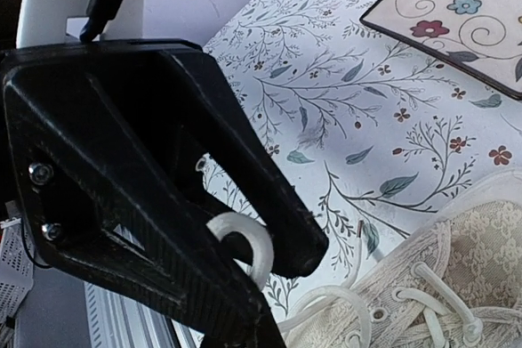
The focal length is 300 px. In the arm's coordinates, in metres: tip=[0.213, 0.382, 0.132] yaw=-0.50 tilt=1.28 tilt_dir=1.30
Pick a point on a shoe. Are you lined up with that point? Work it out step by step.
Shoe: pixel (439, 301)
Spot straight below the gripper: (243, 304)
Error right in the picture ≈ 0.058 m
Error up in the picture ≈ -0.005 m
Picture right, in the arm's axes = (cos(yaw), sin(yaw)) = (cos(-0.50), sin(-0.50)) = (0.878, -0.479)
Picture up, in the arm's axes = (-sin(yaw), cos(yaw)) = (0.479, 0.878)
Move = error right × picture right + error up × picture up = 0.058 × (0.878, -0.479) + (-0.005) × (0.479, 0.878) = (0.049, -0.032) m
New position = tip + move = (0.213, 0.382) + (0.049, -0.032) = (0.262, 0.350) m
Length of the move = √(0.049² + (-0.032)²) = 0.059 m
Lined up (within 0.02 m)? 0.059 ≥ 0.02, so no
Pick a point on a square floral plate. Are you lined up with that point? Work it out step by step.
Square floral plate: pixel (455, 10)
Spot straight below the gripper: (243, 304)
Error right in the picture ≈ 0.196 m
Error up in the picture ≈ 0.234 m
Picture right, in the arm's axes = (cos(yaw), sin(yaw)) = (cos(-0.50), sin(-0.50)) = (0.878, -0.479)
Picture up, in the arm's axes = (-sin(yaw), cos(yaw)) = (0.479, 0.878)
Move = error right × picture right + error up × picture up = 0.196 × (0.878, -0.479) + 0.234 × (0.479, 0.878) = (0.284, 0.112) m
New position = tip + move = (0.213, 0.382) + (0.284, 0.112) = (0.497, 0.494) m
Length of the move = √(0.284² + 0.112²) = 0.305 m
Lined up (within 0.02 m)? 0.305 ≥ 0.02, so no
